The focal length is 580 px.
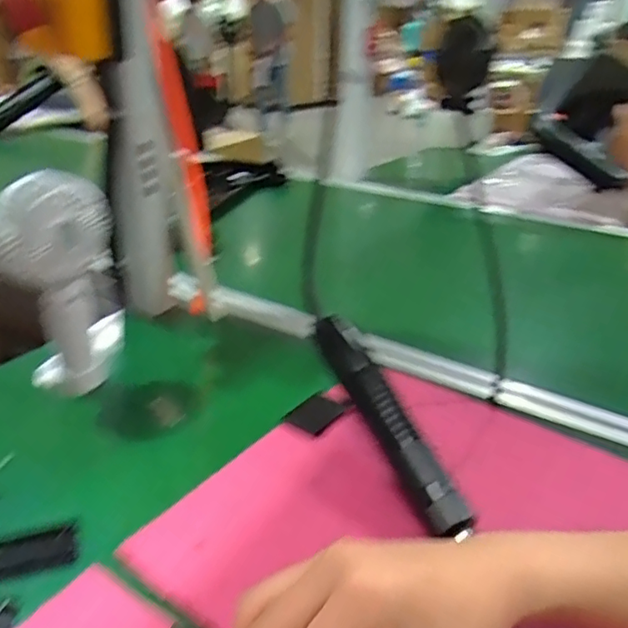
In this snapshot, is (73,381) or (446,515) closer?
(446,515)

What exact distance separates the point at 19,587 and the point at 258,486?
0.523ft

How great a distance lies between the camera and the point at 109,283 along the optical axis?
667mm

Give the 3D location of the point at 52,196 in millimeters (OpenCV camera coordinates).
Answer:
(-211, -94, 467)

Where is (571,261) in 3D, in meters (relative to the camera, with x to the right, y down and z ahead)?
(0.495, -0.102, 1.113)

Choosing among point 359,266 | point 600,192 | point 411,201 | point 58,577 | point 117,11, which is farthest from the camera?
point 359,266

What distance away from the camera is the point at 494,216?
1.13m

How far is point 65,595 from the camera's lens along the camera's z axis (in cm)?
33.4

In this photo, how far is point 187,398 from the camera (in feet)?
1.73

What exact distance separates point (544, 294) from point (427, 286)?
345mm

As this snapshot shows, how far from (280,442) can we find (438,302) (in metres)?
1.16

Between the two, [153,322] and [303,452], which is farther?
[153,322]

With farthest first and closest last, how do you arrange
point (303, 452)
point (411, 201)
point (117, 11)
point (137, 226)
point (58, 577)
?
1. point (411, 201)
2. point (137, 226)
3. point (117, 11)
4. point (303, 452)
5. point (58, 577)

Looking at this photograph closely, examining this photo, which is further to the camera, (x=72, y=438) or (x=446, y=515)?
(x=72, y=438)

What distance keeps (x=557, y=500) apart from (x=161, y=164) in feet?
1.65

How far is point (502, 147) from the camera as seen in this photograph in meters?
1.60

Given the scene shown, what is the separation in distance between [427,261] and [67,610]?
3.951 feet

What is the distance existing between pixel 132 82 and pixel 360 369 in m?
0.37

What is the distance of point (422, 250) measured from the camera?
4.536ft

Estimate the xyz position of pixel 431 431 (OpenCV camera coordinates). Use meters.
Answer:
(0.096, 0.096, 0.476)

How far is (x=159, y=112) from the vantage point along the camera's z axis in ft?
2.02

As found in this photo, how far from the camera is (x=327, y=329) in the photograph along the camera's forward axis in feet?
1.55

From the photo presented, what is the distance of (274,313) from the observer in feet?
2.32
